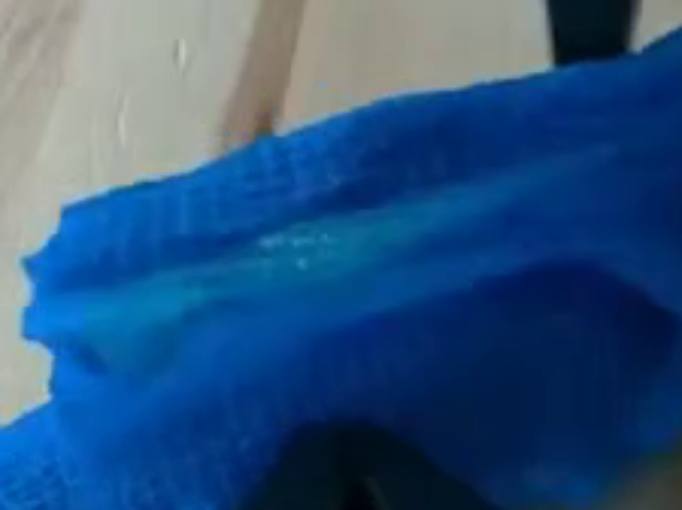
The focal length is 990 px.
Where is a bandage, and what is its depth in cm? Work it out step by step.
Pixel: (262, 432)
Edge pixels: (392, 97), (518, 506)
Size in the image = √((518 - 392)² + (506 - 97)²) = 428 px
Physical size ≈ 4.9 cm
Distance from the camera = focal length × physical size / size in the image = 990 × 4.9 / 428 = 11.3 cm
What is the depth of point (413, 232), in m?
0.101
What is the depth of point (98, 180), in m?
0.171
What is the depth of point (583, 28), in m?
0.101
